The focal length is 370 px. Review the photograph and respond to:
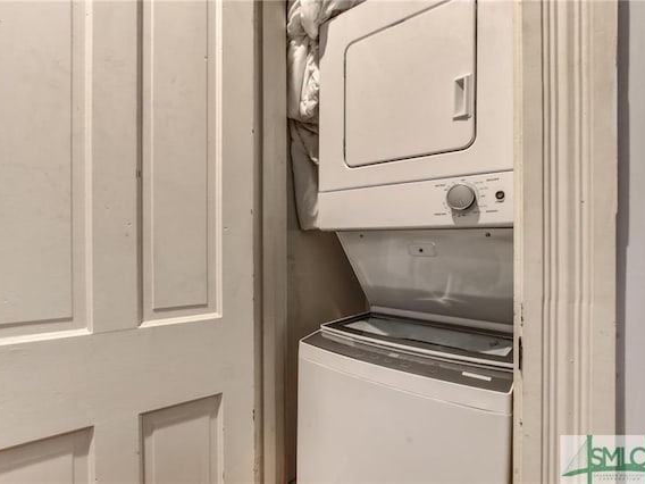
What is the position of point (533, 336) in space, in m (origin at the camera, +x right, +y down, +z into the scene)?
(0.27, 0.12, 0.48)

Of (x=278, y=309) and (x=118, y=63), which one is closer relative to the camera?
(x=118, y=63)

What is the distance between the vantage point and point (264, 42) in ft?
3.98

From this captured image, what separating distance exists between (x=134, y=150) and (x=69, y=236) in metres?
0.27

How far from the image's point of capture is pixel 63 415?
2.75 ft

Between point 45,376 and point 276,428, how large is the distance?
2.37 feet

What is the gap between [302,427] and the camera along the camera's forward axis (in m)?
1.11

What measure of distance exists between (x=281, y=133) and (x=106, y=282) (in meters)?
0.72

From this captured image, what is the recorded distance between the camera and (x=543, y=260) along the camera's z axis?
466 mm

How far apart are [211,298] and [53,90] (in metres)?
0.65

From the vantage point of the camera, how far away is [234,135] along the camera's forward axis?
1127mm

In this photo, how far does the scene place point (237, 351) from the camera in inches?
44.9

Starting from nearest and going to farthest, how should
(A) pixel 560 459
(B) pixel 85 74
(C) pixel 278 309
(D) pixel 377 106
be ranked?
(A) pixel 560 459
(B) pixel 85 74
(D) pixel 377 106
(C) pixel 278 309

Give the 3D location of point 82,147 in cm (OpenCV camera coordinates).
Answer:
(-58, -23, 87)

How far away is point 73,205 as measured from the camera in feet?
2.82

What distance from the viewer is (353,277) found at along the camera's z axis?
5.30ft

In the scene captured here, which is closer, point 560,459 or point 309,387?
point 560,459

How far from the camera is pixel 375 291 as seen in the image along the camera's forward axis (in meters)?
1.30

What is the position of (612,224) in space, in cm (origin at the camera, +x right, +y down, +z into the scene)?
(32, -2, 42)

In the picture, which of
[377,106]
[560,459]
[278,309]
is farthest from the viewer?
[278,309]

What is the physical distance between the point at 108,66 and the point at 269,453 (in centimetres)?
124

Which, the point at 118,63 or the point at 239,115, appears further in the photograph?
the point at 239,115

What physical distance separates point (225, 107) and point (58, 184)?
498 mm
